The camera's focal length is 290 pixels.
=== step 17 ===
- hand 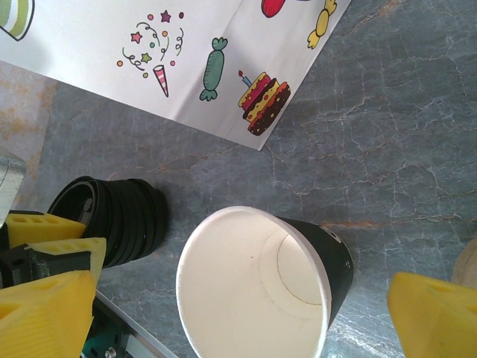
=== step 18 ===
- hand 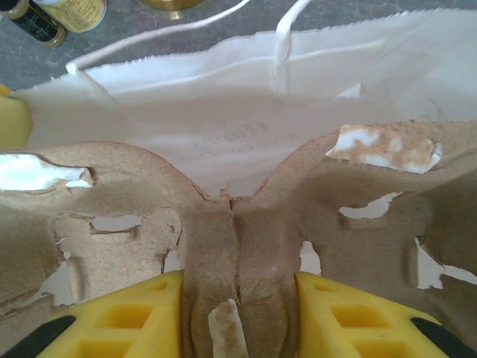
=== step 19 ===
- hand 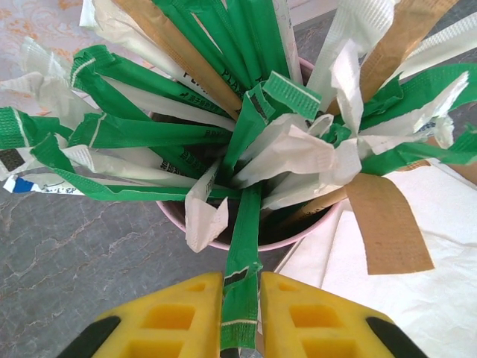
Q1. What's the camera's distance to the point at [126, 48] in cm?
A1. 11.6 cm

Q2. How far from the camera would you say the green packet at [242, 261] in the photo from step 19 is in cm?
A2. 9.0 cm

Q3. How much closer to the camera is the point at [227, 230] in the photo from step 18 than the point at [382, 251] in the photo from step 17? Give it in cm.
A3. 12.5 cm

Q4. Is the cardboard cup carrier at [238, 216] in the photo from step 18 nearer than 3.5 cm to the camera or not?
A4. no

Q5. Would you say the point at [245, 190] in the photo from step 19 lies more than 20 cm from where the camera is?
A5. no

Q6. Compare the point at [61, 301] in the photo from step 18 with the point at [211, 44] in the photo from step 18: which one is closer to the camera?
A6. the point at [61, 301] in the photo from step 18

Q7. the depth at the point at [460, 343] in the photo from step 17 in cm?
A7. 6.5 cm

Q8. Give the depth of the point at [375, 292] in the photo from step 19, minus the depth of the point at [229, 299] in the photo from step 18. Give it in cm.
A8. 16.3 cm

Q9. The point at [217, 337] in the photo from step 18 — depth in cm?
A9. 7.7 cm

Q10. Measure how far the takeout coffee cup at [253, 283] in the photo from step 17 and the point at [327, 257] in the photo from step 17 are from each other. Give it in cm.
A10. 7.5 cm

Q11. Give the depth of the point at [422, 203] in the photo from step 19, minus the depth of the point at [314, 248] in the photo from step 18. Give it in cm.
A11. 11.9 cm

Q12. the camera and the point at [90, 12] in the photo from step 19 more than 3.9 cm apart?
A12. yes

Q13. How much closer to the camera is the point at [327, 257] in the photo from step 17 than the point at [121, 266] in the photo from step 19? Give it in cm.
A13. 15.1 cm

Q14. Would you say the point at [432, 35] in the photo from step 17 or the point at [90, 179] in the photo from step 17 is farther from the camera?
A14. the point at [90, 179] in the photo from step 17

